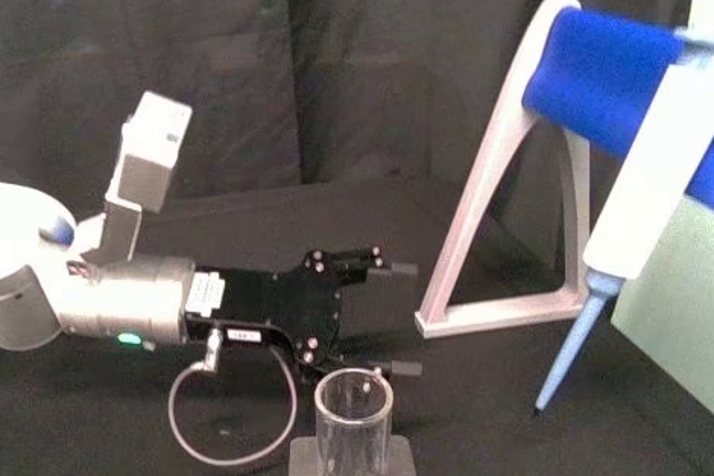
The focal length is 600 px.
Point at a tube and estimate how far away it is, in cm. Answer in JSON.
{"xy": [354, 399], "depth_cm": 14.7}
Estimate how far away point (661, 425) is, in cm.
44.0
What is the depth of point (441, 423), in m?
0.45
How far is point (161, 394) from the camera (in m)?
0.47
